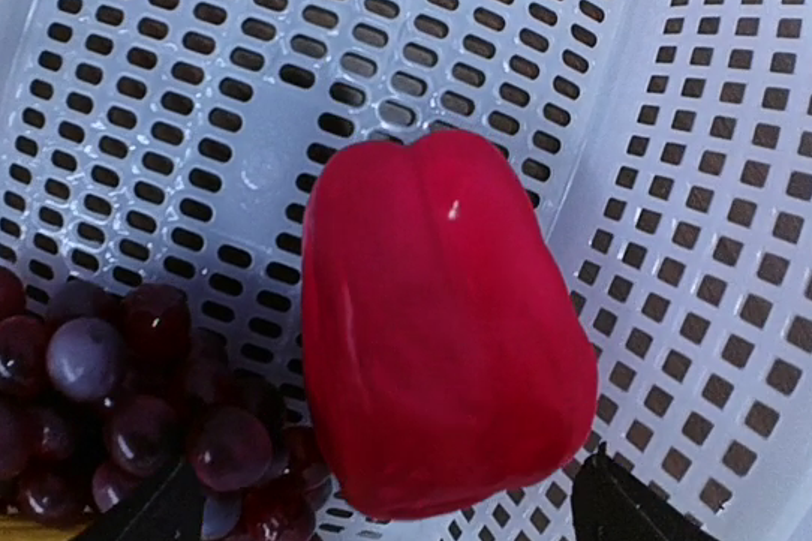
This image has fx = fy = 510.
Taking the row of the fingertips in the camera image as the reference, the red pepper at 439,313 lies above it.
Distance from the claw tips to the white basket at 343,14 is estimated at 12.5 cm.
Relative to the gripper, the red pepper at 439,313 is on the right.
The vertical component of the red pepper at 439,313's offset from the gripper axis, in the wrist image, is 3.2 cm up.
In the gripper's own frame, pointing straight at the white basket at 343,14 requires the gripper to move up.
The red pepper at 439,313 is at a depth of 9.7 cm.
